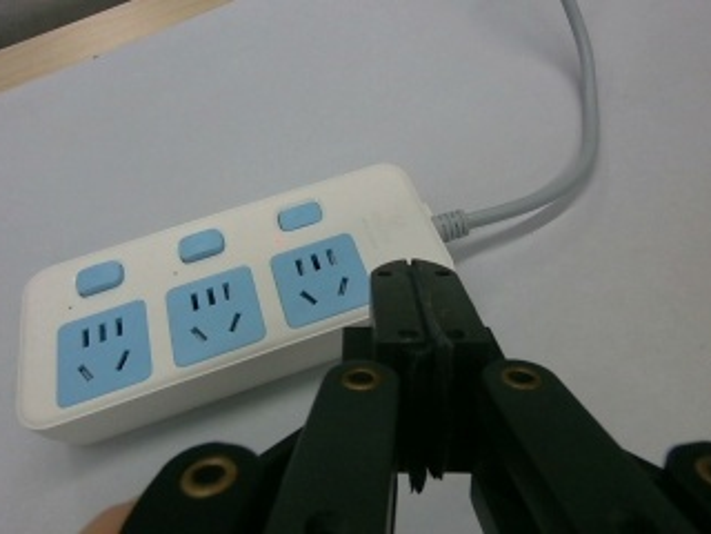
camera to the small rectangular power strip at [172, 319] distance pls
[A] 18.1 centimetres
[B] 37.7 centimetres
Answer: [A] 18.1 centimetres
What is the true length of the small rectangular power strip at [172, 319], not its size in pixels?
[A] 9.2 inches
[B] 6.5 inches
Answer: [B] 6.5 inches
